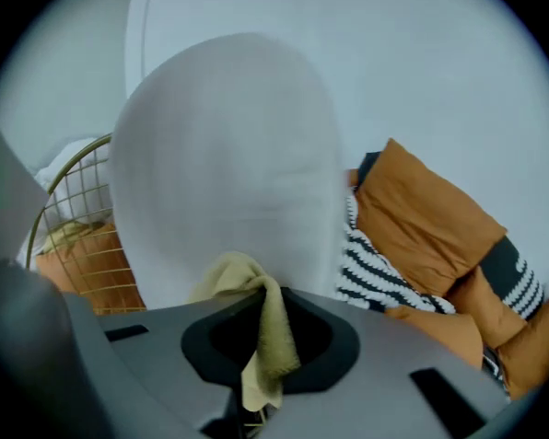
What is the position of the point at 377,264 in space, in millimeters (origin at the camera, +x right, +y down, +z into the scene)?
(311, 137, 350)

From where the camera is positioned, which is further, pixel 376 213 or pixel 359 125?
pixel 359 125

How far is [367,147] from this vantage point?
1.888ft

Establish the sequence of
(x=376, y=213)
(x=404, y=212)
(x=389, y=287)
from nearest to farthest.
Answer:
(x=389, y=287), (x=404, y=212), (x=376, y=213)

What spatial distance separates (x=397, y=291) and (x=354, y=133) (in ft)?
2.435

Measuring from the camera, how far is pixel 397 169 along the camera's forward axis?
0.360 m

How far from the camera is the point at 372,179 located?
44.0 centimetres

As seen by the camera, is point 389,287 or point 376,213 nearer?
point 389,287

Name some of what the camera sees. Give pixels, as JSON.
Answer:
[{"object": "white chair", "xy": [227, 162]}, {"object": "orange cushion", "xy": [426, 218]}, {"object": "yellow cloth", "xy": [276, 341]}]

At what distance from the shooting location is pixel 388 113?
42.1 centimetres

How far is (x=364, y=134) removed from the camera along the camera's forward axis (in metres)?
0.565

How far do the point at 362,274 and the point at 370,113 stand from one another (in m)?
0.722

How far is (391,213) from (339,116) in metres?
0.625

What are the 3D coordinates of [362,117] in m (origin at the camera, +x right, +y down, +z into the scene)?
(0.439, -0.519, 0.533)

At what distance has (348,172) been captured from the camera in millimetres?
576

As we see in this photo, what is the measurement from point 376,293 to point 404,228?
0.222m

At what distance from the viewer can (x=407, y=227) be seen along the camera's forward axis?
1.073 feet

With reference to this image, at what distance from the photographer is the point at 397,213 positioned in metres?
0.352
